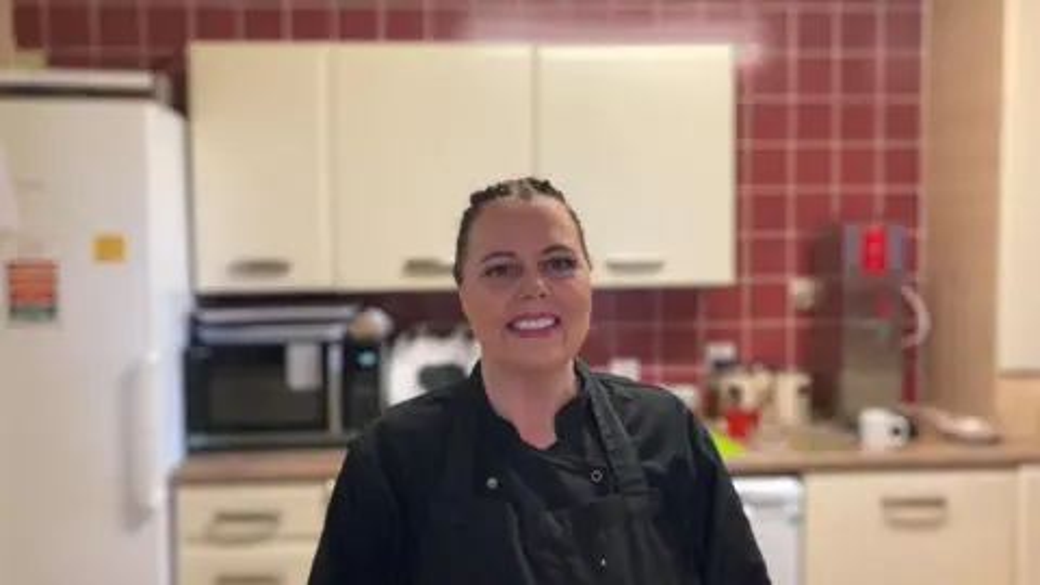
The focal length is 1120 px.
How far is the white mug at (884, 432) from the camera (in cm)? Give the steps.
Edges: (858, 428), (910, 428)
True size ≈ 13.0 cm
Size in pixels = 910 − 858 = 52 px
Depth = focal length × true size ÷ size in pixels = 1120 × 13.0 ÷ 52 = 280.0 cm
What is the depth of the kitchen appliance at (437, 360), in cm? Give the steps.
Edges: (383, 383), (479, 347)
True size ≈ 27.1 cm
Size in pixels = √((479 − 383)² + (383 − 347)²) = 103 px
Depth = focal length × true size ÷ size in pixels = 1120 × 27.1 ÷ 103 = 294.7 cm
